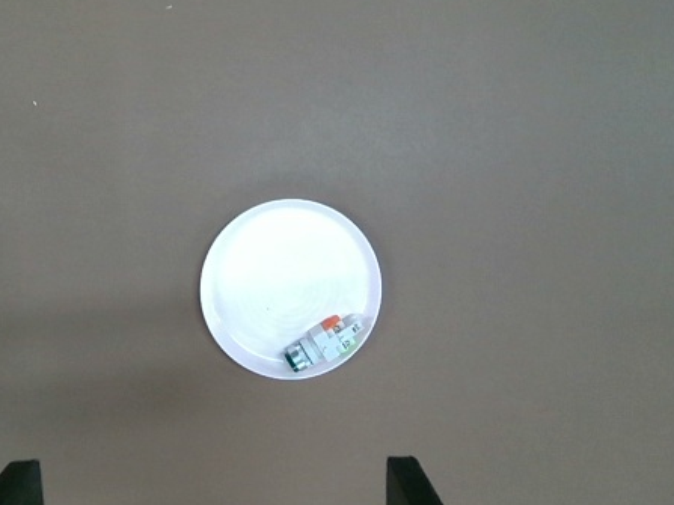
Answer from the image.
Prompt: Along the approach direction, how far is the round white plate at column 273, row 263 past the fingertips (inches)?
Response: 17.6in along the approach axis.

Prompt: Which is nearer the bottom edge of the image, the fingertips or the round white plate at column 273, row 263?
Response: The fingertips are nearer the bottom of the image than the round white plate at column 273, row 263.

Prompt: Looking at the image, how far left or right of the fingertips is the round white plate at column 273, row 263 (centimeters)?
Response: Best guess: 3.6cm to the right.

